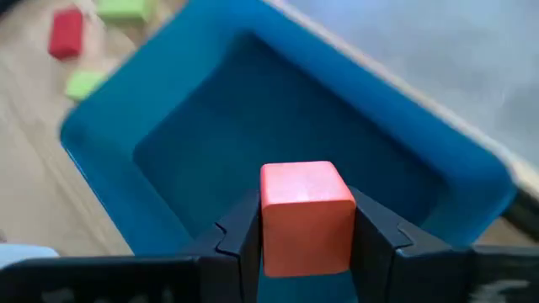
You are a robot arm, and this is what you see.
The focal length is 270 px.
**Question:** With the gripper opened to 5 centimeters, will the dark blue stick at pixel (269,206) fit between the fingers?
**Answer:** I can't spot any dark blue stick.

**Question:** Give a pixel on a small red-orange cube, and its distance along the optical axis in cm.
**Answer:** (306,215), 8 centimeters

